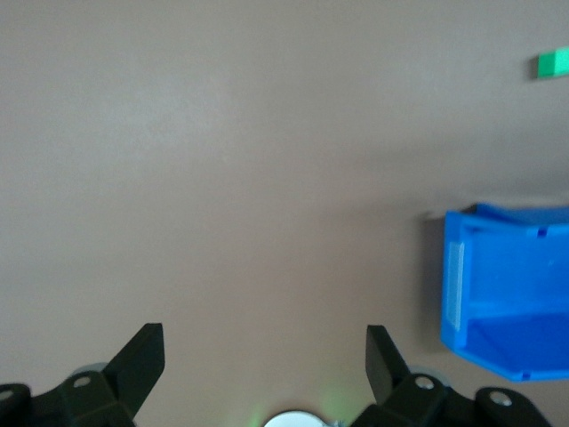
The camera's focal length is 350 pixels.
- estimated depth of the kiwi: can't see any kiwi
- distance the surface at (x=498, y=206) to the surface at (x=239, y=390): 23.0 in
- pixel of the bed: no bed in this image
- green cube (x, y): (x=553, y=62)
